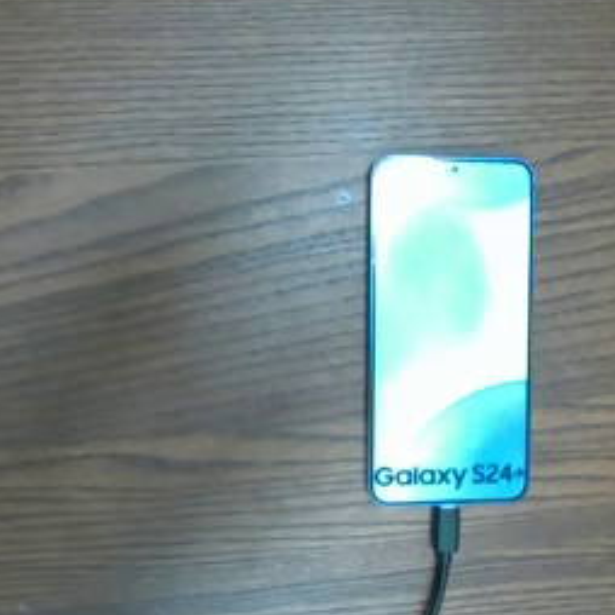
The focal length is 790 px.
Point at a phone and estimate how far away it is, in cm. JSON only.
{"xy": [451, 204], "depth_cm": 35.5}
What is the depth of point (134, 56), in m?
0.34
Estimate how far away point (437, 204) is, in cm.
35.5
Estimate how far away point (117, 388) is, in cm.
34.9
